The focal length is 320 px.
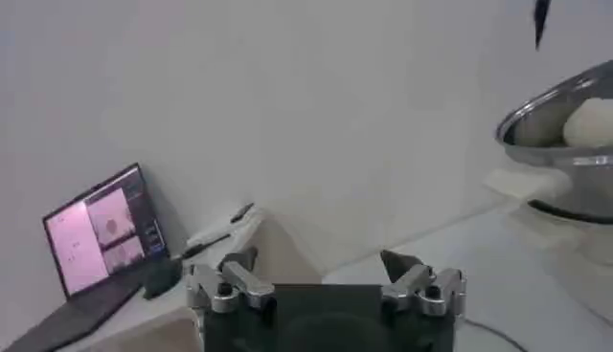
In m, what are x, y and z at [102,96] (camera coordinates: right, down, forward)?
(-0.490, -0.196, 0.763)

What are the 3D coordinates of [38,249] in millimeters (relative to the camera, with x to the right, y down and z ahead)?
(-793, 217, 936)

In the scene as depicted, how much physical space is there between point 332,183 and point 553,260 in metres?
0.407

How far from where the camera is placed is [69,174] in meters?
0.845

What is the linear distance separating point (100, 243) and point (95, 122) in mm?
311

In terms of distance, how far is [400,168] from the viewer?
672mm

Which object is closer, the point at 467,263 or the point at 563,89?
the point at 563,89

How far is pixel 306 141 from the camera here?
0.696m

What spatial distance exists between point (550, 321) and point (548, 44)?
1.513ft

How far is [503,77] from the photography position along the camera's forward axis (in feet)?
1.912

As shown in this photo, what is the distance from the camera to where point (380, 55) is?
616 millimetres

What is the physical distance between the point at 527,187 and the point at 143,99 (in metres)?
0.769

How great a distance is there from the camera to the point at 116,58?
2.396 feet

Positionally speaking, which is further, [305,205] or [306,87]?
[305,205]

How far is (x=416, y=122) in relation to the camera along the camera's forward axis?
2.098ft

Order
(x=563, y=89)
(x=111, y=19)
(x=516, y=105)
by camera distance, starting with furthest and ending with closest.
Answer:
(x=111, y=19) > (x=516, y=105) > (x=563, y=89)

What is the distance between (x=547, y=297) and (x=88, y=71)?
991 millimetres

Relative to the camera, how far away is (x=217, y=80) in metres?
0.698

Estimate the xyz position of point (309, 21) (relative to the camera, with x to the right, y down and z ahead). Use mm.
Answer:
(11, -308, 626)

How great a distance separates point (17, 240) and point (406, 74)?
3.871 ft

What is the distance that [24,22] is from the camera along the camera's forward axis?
74.9cm

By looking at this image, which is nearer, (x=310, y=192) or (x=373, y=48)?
(x=373, y=48)

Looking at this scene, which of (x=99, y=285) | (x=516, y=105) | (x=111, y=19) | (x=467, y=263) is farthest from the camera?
(x=99, y=285)
